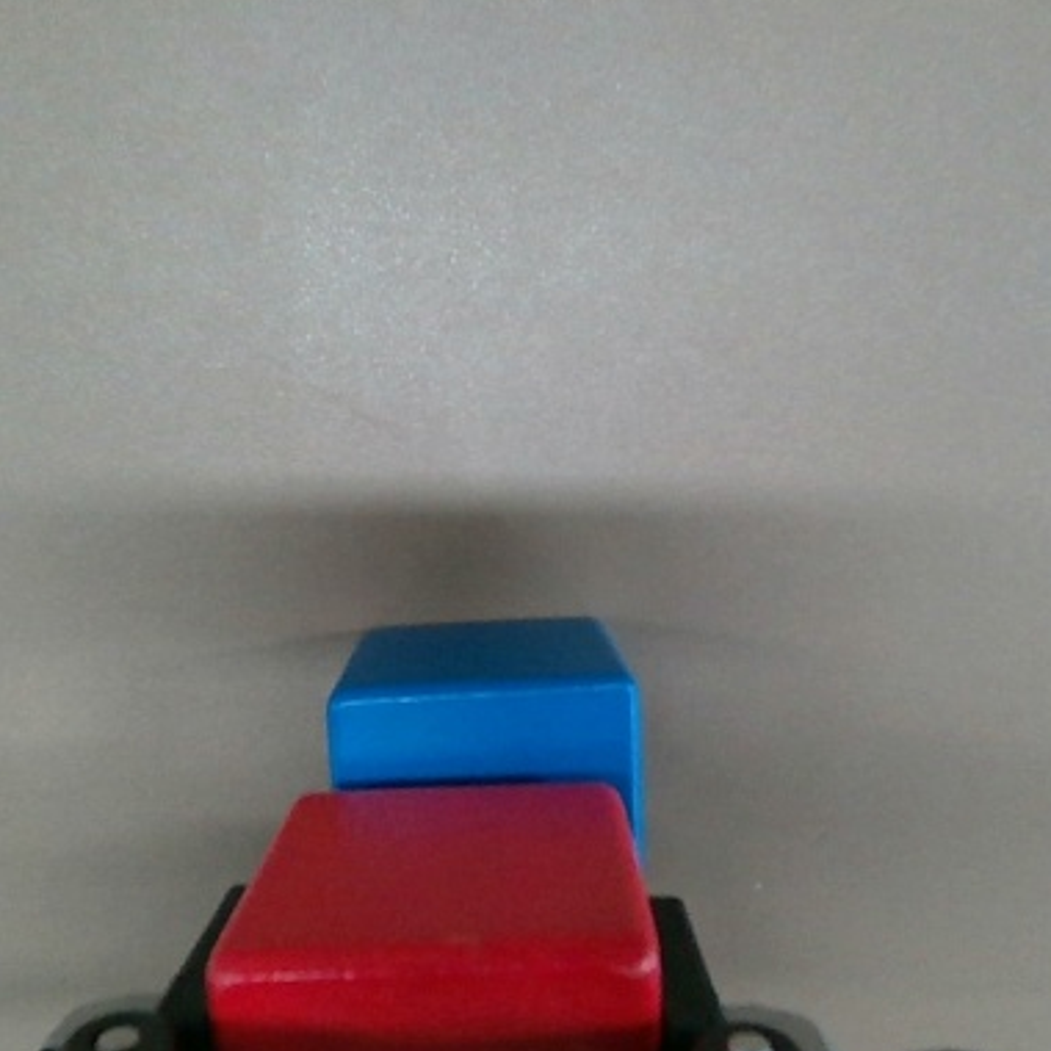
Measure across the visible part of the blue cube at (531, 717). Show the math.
Real size ≈ 5.1 cm
Edge pixels: (342, 676), (642, 741)
Size in the image = √((642 − 342)² + (741 − 676)²) = 307 px
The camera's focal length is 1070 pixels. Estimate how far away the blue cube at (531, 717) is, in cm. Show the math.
Distance = focal length × real size / size in the image = 1070 × 5.1 / 307 = 17.8 cm
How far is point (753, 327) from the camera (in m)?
0.210
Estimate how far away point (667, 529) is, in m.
0.215
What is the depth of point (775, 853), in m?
0.225
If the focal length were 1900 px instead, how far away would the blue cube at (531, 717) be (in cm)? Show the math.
Distance = focal length × real size / size in the image = 1900 × 5.1 / 307 = 31.6 cm
